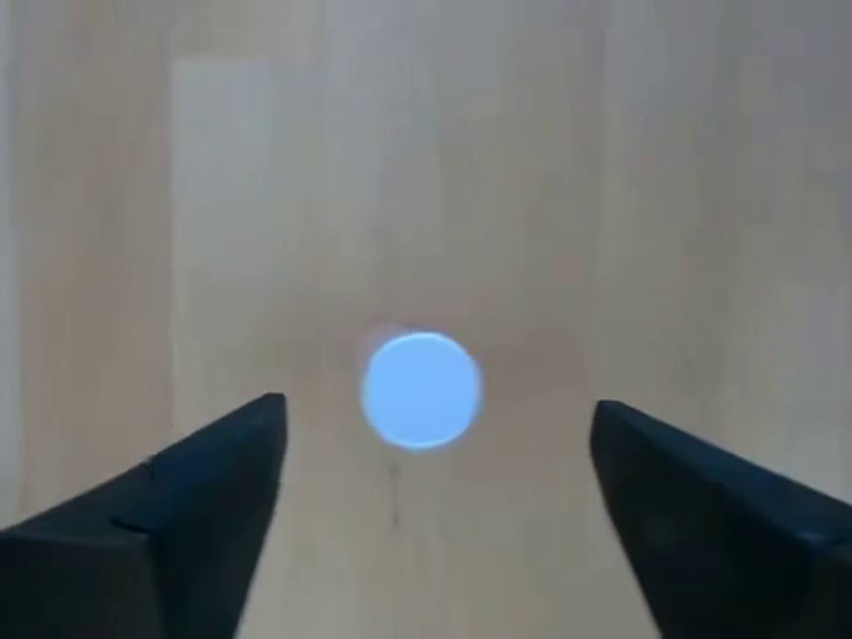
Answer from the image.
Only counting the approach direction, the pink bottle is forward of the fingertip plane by 2.2cm.
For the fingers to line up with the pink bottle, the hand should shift 0.3cm to the left.
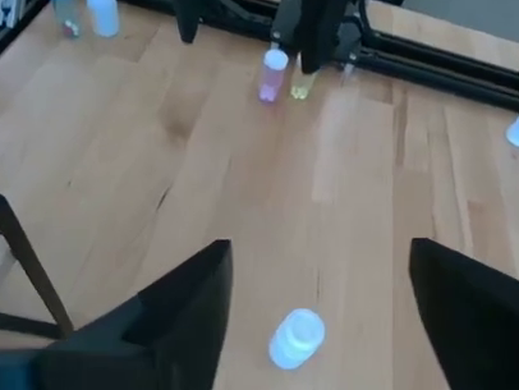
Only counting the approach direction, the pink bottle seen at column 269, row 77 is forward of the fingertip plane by 40.3cm.
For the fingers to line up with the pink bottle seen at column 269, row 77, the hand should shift 3.6cm to the left.
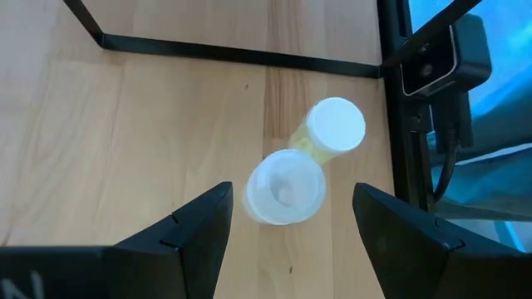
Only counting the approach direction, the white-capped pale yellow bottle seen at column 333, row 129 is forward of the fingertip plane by 2.4cm.
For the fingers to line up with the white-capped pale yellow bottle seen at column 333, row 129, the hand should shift 2.0cm to the right.
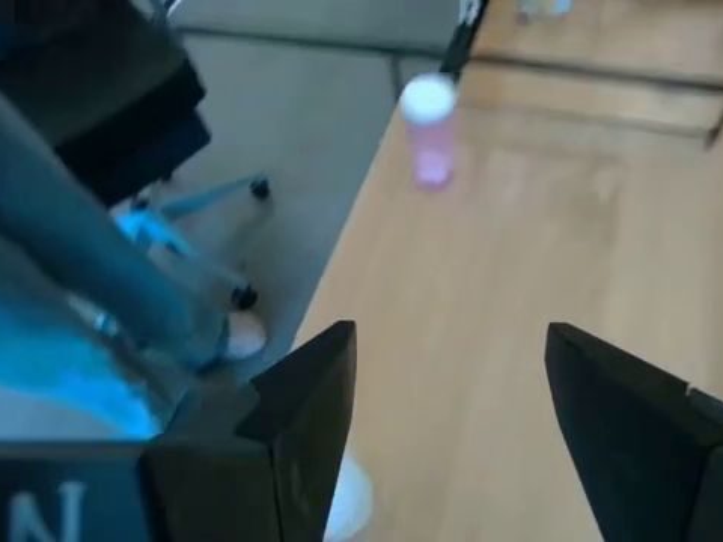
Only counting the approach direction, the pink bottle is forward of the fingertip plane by 16.1cm.
